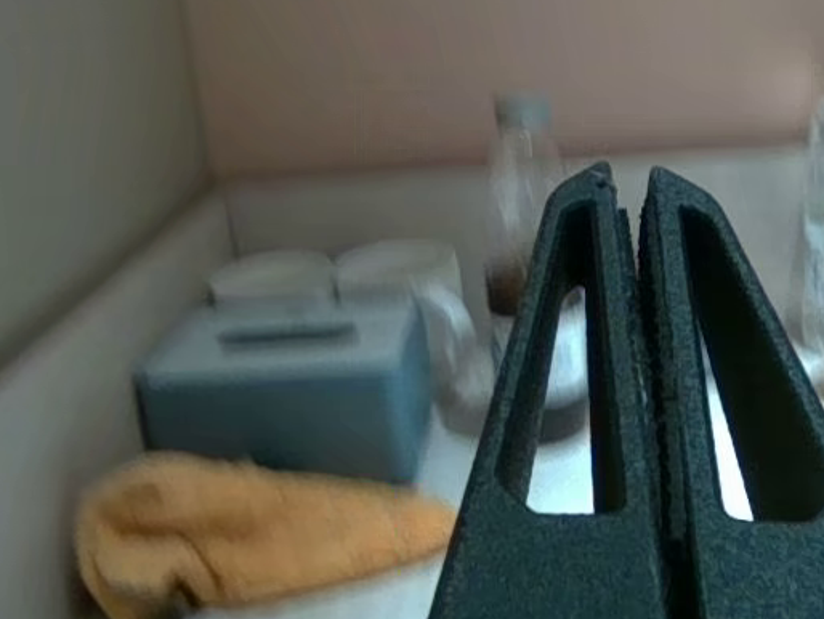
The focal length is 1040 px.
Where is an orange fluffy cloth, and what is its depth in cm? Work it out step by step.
Pixel: (207, 531)
Endpoints: (77, 561), (380, 484)
Size in pixels = √((380 - 77)² + (561 - 484)²) = 313 px
Physical size ≈ 16.3 cm
Distance = focal length × physical size / size in pixels = 1040 × 16.3 / 313 = 54.2 cm
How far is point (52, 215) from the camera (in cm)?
56.6
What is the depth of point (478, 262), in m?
0.807
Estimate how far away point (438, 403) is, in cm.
74.5
